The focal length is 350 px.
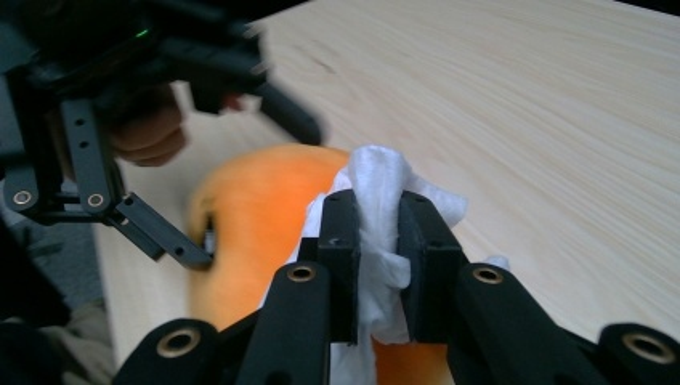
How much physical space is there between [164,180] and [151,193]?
1.5 cm

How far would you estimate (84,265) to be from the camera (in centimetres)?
111.3

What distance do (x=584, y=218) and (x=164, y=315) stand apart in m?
0.277

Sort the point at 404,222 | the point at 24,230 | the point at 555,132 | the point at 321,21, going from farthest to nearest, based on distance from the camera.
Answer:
the point at 24,230
the point at 321,21
the point at 555,132
the point at 404,222

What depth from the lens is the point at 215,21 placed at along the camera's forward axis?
0.527ft

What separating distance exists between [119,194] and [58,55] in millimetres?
59

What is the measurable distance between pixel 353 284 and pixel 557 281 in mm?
183

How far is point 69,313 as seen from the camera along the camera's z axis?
16.34 inches

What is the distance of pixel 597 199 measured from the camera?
23.5 centimetres

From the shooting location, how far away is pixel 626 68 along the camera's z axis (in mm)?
326

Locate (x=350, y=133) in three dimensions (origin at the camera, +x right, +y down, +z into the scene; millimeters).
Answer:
(10, -52, 312)

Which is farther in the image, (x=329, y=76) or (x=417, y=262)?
(x=329, y=76)

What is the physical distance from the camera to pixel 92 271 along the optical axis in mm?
1094

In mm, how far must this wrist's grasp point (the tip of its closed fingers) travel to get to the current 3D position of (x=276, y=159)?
42

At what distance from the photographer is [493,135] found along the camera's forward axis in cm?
28.8

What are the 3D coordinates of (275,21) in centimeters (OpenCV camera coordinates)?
(-9.2, -24.4, 49.6)

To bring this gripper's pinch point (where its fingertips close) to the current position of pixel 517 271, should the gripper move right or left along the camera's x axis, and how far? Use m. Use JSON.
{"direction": "right", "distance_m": 0.098}

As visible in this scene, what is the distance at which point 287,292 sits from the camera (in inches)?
2.42

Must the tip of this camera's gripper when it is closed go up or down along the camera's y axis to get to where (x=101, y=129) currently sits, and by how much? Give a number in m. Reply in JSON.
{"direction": "up", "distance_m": 0.033}

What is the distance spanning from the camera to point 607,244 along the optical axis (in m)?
0.213

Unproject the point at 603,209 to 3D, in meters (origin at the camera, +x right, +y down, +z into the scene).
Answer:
(0.175, 0.011, 0.229)

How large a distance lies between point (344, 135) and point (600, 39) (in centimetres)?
29.7

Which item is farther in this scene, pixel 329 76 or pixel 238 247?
pixel 329 76

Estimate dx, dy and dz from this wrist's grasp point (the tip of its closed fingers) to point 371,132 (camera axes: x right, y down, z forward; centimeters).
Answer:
(1.9, -6.0, 19.8)

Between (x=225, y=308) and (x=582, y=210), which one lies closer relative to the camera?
(x=225, y=308)

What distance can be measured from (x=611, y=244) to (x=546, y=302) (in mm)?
62

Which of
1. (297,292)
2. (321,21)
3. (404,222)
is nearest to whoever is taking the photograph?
(297,292)
